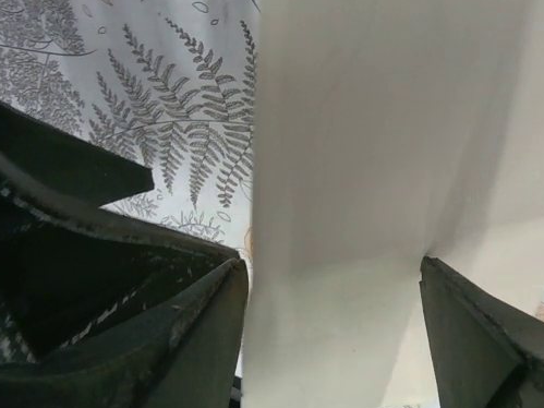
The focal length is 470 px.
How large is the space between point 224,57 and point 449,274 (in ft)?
0.51

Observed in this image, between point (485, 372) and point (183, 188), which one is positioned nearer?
point (485, 372)

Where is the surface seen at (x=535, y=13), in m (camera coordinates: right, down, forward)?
(0.074, -0.054, 0.125)

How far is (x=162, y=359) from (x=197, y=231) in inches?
8.23

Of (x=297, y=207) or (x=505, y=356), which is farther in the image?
(x=297, y=207)

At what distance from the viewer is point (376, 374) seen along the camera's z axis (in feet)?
0.57

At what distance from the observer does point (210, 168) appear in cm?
26.2

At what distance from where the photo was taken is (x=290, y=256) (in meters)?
0.13

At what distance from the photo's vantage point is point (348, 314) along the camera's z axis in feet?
0.49

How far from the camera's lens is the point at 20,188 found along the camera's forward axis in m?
0.12

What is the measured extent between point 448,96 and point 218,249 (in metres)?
0.10

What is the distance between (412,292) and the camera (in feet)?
0.51

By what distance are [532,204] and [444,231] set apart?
41 mm

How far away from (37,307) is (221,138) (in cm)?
13.1

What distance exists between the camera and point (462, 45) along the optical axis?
0.12m

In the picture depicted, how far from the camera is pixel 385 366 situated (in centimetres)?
17.2

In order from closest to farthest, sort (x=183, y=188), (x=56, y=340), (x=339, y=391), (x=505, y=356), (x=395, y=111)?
(x=505, y=356), (x=395, y=111), (x=56, y=340), (x=339, y=391), (x=183, y=188)

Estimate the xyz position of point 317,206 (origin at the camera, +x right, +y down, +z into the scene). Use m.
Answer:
(0.013, 0.001, 0.126)

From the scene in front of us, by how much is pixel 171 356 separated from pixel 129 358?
1.2 centimetres

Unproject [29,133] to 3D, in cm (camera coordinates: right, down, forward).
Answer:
(-10.4, -3.1, 22.1)

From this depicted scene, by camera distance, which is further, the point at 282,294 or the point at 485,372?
the point at 282,294

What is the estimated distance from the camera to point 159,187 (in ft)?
0.95

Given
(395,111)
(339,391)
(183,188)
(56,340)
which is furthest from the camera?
(183,188)
